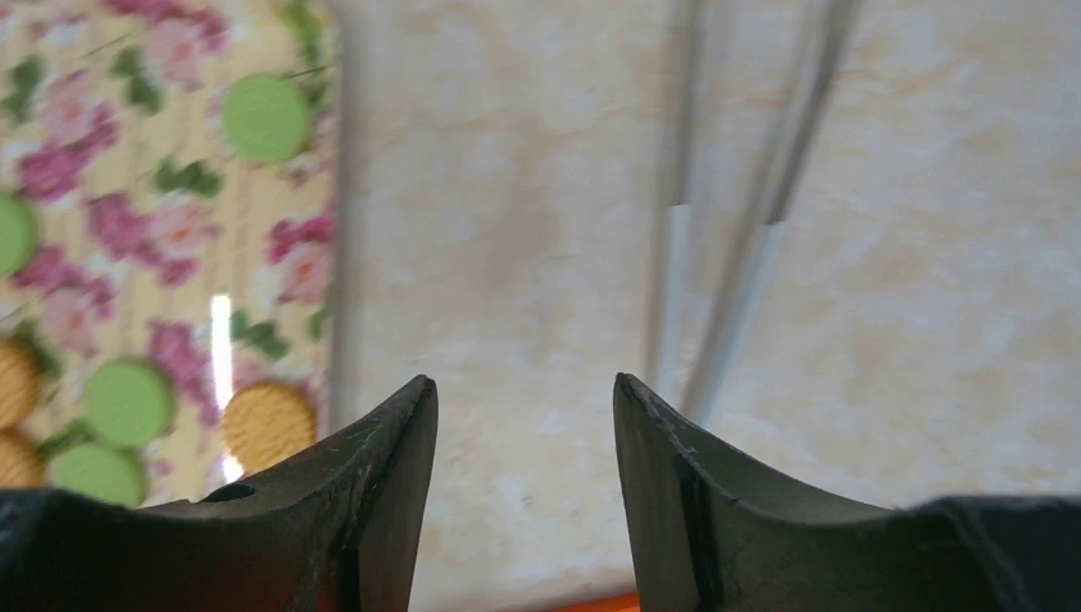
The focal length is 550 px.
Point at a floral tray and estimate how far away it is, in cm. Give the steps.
Pixel: (174, 277)
Edges: (37, 252), (333, 252)
Size in the image = 333 - 37 = 296 px
Physical size: about 15.9 cm
Depth = focal length * physical size / size in the image = 550 * 15.9 / 296 = 29.5 cm
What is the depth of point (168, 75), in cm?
27.8
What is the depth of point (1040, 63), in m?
0.266
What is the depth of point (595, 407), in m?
0.284
